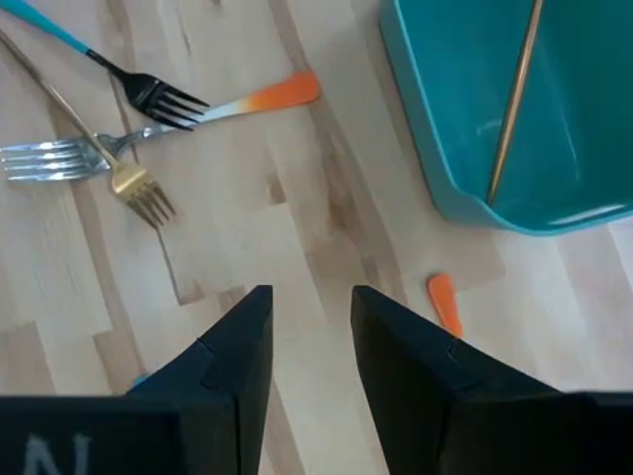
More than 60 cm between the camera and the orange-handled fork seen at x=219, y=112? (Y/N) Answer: N.
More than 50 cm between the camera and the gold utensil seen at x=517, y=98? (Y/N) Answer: N.
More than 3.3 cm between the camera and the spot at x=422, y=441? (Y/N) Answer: Y.
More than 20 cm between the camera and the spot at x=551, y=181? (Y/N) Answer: Y.
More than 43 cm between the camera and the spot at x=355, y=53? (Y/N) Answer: N.
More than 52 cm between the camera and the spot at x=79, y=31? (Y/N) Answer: N.
